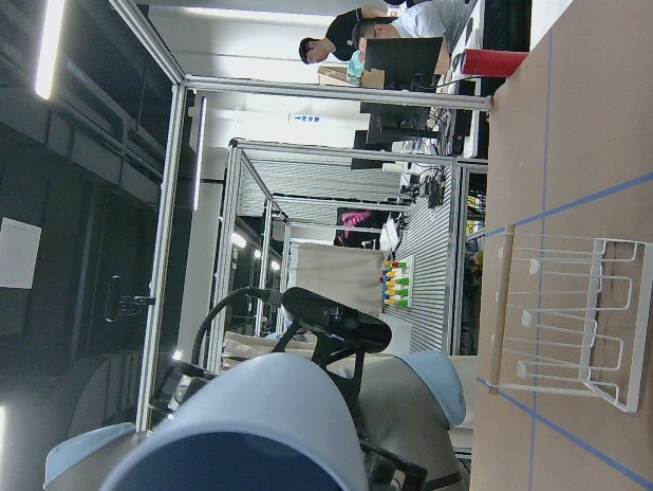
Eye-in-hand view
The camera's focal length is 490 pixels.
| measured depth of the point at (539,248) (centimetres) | 101 |
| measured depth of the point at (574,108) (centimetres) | 90 |
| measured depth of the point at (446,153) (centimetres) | 231 |
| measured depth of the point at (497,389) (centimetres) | 78 |
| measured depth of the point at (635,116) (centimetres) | 71 |
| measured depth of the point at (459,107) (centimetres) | 144 |
